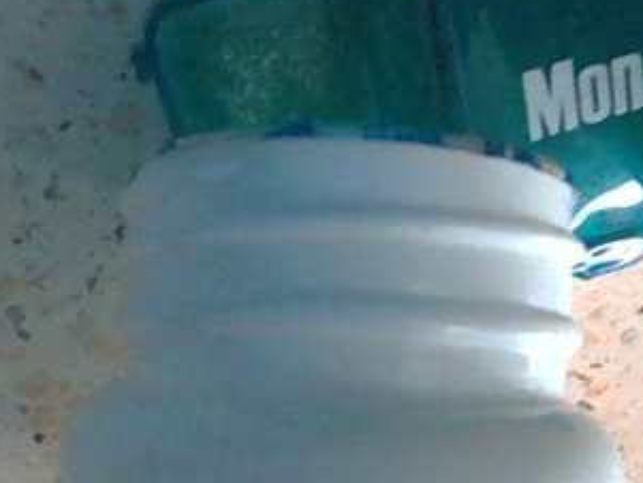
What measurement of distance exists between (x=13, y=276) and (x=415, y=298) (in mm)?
69

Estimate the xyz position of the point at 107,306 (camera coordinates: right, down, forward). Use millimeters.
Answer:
(-28, 9, 107)

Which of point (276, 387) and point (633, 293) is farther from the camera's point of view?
point (633, 293)

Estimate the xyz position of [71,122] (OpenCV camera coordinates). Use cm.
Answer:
(-3.0, -1.4, 10.0)

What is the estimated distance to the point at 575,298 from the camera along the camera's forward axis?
121mm

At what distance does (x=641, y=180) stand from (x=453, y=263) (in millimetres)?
48

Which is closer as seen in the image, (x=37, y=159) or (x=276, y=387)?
(x=276, y=387)

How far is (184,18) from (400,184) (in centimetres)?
3.9

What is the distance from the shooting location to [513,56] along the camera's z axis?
85 mm

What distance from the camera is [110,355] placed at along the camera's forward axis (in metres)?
0.11

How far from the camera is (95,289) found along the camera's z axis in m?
0.11

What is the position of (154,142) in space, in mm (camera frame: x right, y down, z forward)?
(-20, -12, 102)

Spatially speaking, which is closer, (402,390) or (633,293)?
(402,390)

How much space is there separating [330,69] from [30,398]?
60mm

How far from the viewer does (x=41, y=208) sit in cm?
10.2

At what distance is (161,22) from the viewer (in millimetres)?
82

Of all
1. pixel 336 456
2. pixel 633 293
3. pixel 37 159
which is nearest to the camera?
pixel 336 456

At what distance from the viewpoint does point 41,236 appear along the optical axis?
10.2cm

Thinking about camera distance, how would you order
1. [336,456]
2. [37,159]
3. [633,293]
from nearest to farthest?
[336,456] < [37,159] < [633,293]

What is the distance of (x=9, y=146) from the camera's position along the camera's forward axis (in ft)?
0.32

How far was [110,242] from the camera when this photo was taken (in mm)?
105
